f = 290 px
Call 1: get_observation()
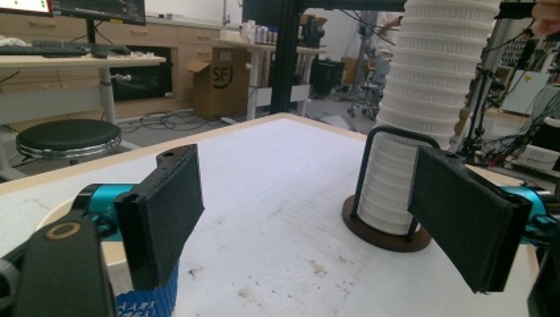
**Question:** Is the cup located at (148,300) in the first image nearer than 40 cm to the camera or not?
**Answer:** yes

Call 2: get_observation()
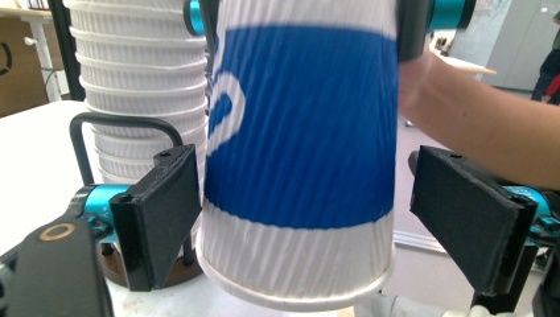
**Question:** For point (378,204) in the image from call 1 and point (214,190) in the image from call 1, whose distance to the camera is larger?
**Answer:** point (214,190) in the image from call 1

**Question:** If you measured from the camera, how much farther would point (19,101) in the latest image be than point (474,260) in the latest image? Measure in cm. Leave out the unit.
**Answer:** 192.9

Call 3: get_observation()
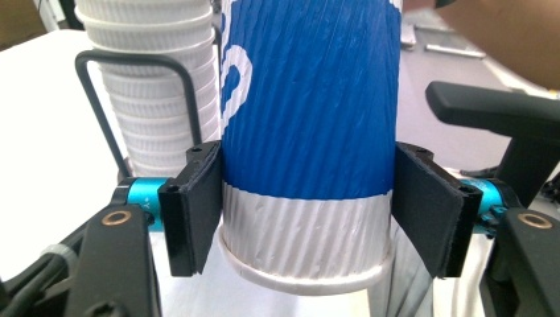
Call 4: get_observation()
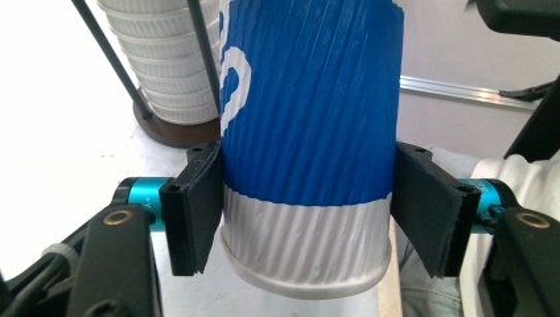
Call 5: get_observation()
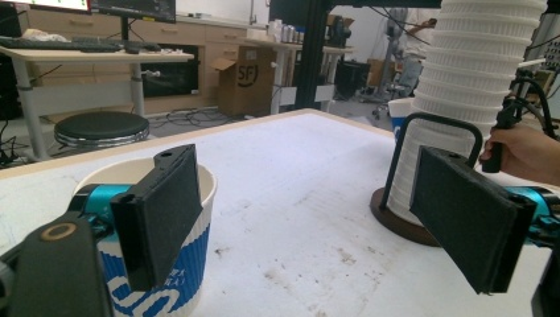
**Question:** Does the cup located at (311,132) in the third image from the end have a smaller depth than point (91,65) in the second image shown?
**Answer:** yes

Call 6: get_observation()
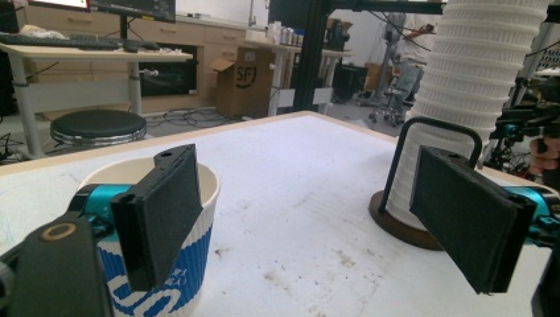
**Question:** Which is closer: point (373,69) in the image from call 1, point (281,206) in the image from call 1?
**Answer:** point (281,206) in the image from call 1

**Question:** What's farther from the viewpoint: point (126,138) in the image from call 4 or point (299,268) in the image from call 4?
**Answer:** point (126,138) in the image from call 4

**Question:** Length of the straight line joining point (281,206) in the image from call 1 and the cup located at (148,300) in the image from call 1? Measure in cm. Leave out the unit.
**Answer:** 21.4

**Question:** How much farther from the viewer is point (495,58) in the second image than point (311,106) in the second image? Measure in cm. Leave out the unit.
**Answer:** 328.0

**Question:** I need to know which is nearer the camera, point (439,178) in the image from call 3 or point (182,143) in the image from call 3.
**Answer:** point (439,178) in the image from call 3

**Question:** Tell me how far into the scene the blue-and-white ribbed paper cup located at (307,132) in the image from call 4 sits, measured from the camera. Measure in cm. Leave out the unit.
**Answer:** 6.6

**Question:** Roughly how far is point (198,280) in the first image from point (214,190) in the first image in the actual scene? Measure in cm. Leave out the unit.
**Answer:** 15.1

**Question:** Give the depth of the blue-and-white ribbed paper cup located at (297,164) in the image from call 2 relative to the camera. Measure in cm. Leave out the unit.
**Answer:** 7.5

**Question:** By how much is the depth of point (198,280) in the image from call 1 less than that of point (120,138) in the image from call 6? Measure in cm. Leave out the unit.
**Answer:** 79.5

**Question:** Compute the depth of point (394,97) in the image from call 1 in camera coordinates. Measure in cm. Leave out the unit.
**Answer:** 28.1

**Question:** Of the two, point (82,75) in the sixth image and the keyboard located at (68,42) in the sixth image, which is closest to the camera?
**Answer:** keyboard located at (68,42) in the sixth image

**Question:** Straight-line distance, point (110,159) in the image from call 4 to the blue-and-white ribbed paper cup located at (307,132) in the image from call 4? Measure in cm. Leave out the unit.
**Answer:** 20.8

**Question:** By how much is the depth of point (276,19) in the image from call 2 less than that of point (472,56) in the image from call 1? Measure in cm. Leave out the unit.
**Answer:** 18.3

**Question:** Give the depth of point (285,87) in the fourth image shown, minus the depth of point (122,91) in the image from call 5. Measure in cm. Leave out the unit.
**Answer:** -174.9

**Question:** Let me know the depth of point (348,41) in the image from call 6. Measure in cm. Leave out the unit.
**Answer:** 385.1

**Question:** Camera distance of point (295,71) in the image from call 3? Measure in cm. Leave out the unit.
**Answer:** 6.5

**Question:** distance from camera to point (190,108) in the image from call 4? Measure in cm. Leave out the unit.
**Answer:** 20.9

